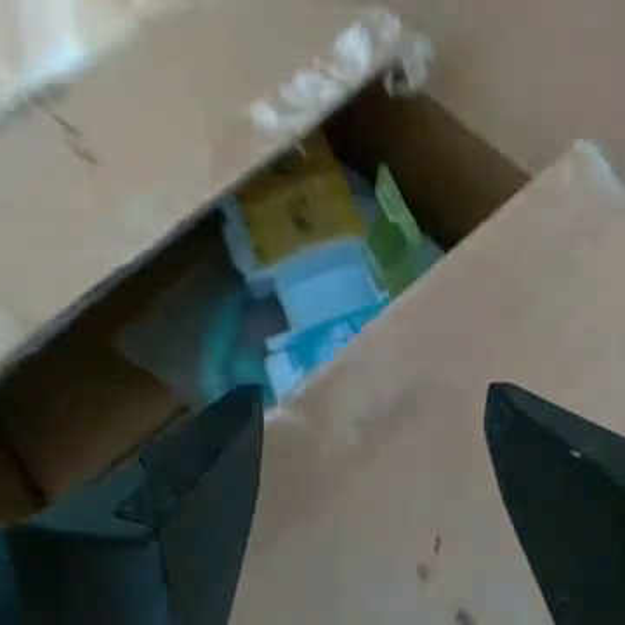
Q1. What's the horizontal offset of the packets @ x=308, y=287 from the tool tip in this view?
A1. 2 centimeters to the left

